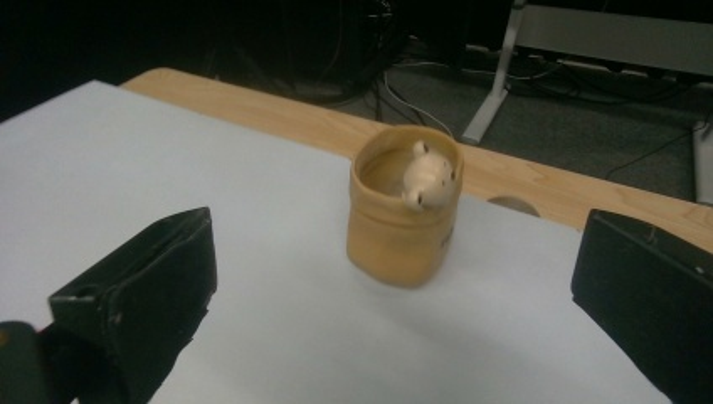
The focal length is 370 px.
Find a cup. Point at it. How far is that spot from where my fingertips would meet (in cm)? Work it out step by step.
Where the fingertips would meet: pixel (384, 223), depth ≈ 11.2 cm
Cup: pixel (399, 233), depth ≈ 21.4 cm
Forward = object depth − fingertip depth = 21.4 − 11.2 = 10.2 cm
Right of the fingertips ≈ 1.7 cm
Down from the fingertips ≈ 1.2 cm
Total distance = √(forward² + right² + down²) = √(10.2² + 1.7² + 1.2²) = 10.4 cm
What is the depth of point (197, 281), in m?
0.076
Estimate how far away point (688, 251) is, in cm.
6.8
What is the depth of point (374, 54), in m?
1.730
